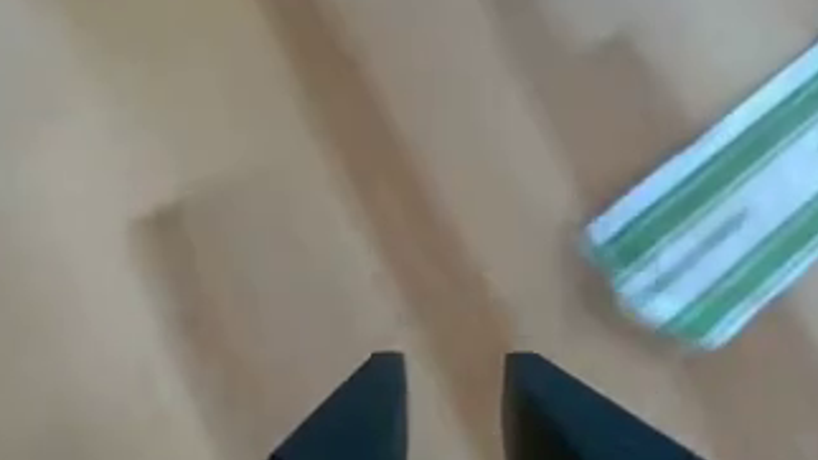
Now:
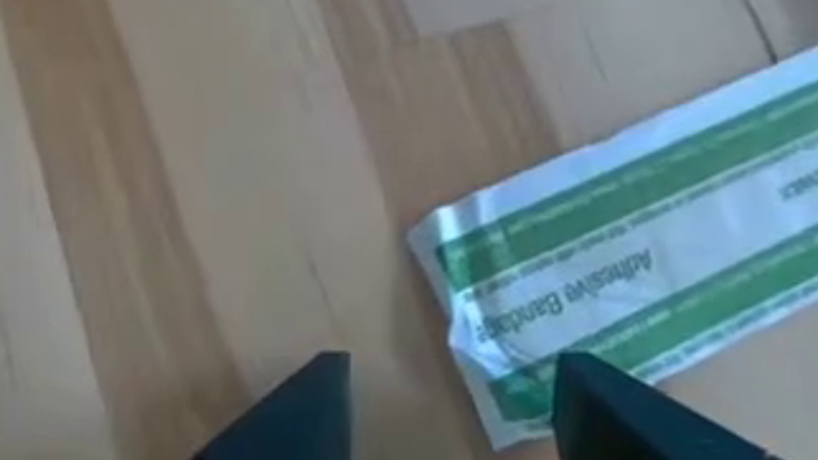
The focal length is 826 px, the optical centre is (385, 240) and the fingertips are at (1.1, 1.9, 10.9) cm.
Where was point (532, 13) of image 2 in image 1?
[642, 22]
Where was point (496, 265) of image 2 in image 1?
[651, 240]
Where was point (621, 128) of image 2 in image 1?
[715, 120]
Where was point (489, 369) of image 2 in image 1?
[660, 317]
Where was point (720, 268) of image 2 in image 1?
[792, 210]
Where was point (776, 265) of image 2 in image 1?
out of view
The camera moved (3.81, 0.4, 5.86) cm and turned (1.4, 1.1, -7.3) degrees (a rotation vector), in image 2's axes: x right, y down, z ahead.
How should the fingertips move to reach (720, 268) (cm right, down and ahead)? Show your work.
Match in image 1: (792, 210)
Lens distortion: too large to triangulate
Estimated depth ≈ 11.6 cm
Right of the camera = (x − centre x) × depth / focal length = (720 − 385) × 11.6 / 826 = 4.7 cm
Down from the camera = (y − centre y) × depth / focal length = (268 − 240) × 11.6 / 826 = 0.4 cm
Offset = (right, down, depth) − fingertips = (4.7, 0.4, 11.6) − (1.1, 1.9, 10.9) = (3.6, -1.5, 0.7) cm
Is that point where the fingertips would close? maybe
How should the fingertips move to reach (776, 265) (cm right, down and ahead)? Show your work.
Match in image 1: out of view, so can't triangulate
Estimated depth ≈ 11.7 cm
Right of the camera = (x − centre x) × depth / focal length = (776 − 385) × 11.7 / 826 = 5.5 cm
Down from the camera = (y − centre y) × depth / focal length = (265 − 240) × 11.7 / 826 = 0.4 cm
Offset = (right, down, depth) − fingertips = (5.5, 0.4, 11.7) − (1.1, 1.9, 10.9) = (4.4, -1.5, 0.8) cm
Is that point where the fingertips would close? maybe
